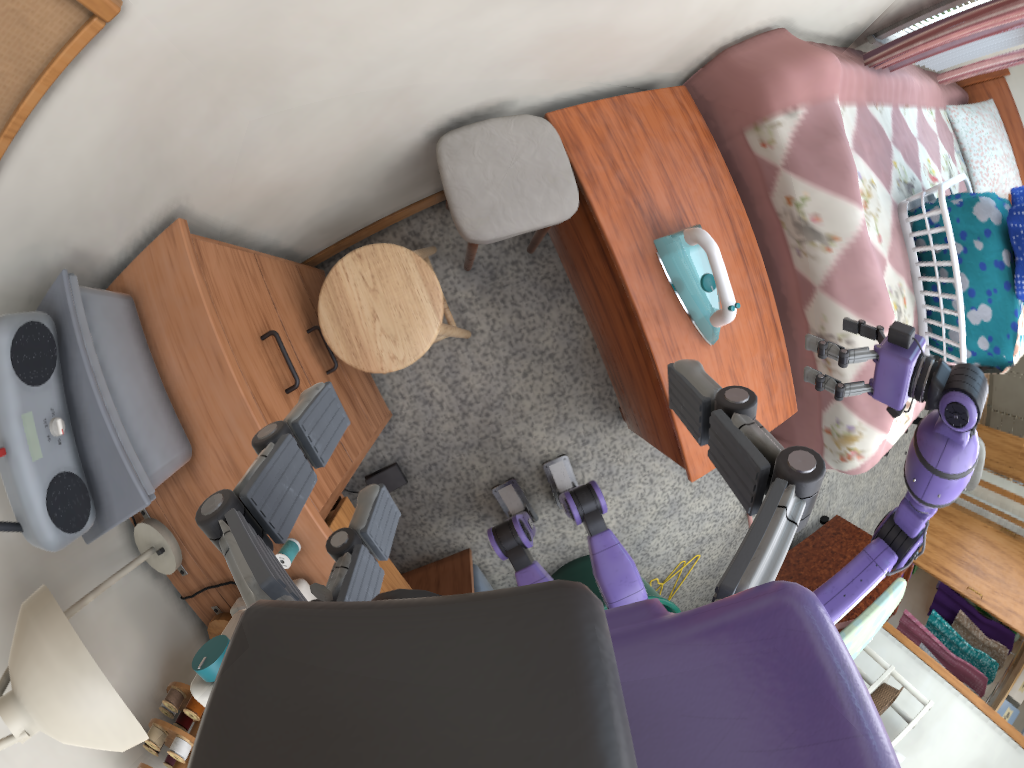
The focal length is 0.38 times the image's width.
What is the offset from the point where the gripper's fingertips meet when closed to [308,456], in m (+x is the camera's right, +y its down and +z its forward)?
(-0.072, 0.010, -0.031)

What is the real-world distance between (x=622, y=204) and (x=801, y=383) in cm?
75.9

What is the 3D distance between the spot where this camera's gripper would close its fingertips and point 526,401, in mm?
1197

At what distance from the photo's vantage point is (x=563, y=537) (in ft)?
4.818

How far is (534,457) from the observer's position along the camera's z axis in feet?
4.560

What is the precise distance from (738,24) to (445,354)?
1.285m

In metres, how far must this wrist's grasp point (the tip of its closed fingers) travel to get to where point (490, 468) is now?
1.260

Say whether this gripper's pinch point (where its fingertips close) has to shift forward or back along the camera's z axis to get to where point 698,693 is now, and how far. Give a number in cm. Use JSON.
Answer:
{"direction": "back", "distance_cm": 12.7}

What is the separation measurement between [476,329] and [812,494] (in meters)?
1.241

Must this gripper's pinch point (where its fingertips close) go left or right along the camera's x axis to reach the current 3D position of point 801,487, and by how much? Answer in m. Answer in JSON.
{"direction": "right", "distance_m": 0.072}

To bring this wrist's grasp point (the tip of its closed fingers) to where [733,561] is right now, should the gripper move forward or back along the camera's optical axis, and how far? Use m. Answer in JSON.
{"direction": "back", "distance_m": 0.087}

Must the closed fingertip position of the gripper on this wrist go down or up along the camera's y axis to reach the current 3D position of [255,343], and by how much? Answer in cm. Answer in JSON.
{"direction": "up", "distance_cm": 8.7}

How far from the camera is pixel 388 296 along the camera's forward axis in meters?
0.807

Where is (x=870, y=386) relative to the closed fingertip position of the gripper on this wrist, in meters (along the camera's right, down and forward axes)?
(0.495, -0.012, 0.222)

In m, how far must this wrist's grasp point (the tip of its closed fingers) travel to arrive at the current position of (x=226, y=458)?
0.582

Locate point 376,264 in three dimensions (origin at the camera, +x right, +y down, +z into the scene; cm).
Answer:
(-29.7, -26.2, 78.9)

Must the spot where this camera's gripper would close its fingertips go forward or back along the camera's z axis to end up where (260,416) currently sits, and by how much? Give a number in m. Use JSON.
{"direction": "forward", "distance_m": 0.358}

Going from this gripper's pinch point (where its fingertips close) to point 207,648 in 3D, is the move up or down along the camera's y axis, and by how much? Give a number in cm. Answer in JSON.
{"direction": "down", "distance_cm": 36.6}

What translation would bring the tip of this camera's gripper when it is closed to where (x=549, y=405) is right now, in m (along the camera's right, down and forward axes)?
(0.132, 0.060, 1.208)

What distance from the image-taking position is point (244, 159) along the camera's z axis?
0.443 metres
